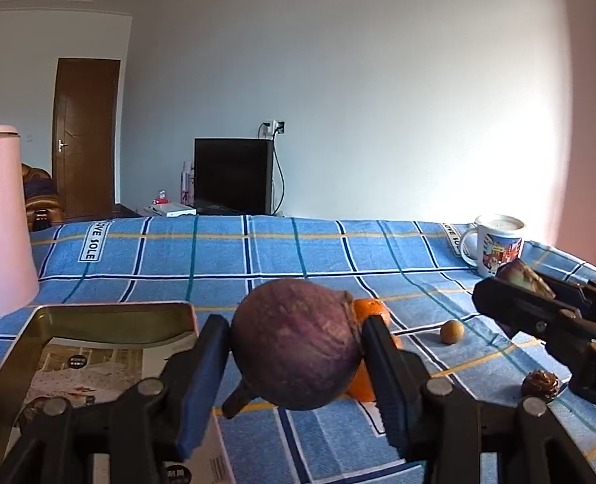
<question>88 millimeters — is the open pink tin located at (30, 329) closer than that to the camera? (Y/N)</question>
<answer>N</answer>
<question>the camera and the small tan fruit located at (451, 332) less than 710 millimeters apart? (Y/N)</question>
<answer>Y</answer>
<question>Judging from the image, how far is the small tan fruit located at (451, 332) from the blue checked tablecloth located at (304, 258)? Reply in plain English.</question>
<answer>Just about 243 millimeters.</answer>
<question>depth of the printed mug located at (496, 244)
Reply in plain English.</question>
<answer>I'd say 479 millimeters.</answer>
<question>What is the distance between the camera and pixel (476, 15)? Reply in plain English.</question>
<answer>Around 973 millimeters.</answer>
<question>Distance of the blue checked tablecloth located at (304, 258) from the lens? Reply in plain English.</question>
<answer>It's roughly 491 millimeters from the lens.</answer>
